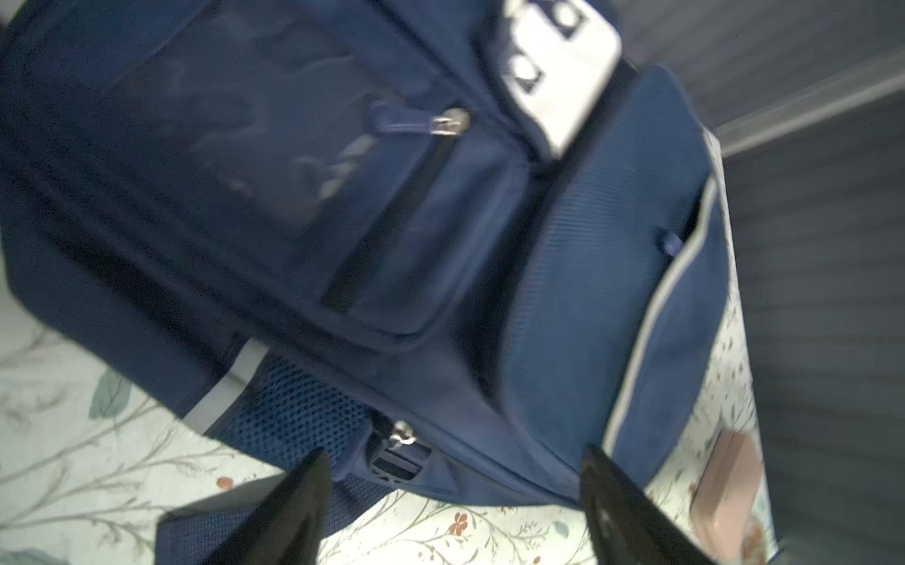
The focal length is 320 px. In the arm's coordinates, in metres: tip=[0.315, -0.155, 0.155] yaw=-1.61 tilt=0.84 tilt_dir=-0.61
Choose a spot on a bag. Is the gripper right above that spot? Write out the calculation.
Bag: at (343, 220)
Where the gripper would land: (359, 416)
Gap right in the image ~ -0.025 m
Gap up in the image ~ 0.082 m
Image right, in the arm's axes = (cos(yaw), sin(yaw)) = (cos(-1.61), sin(-1.61)) = (-0.039, -0.999)
Image up, in the arm's axes = (-sin(yaw), cos(yaw)) = (0.999, -0.039)
Move = gap right * image right + gap up * image up = -0.025 * (-0.039, -0.999) + 0.082 * (0.999, -0.039) = (0.083, 0.022) m
New position = tip + move = (0.315, -0.155) + (0.083, 0.022) = (0.398, -0.133) m
Length of the move = sqrt(0.083**2 + 0.022**2) = 0.086 m
Lined up (within 0.02 m)? 0.086 >= 0.02, so no
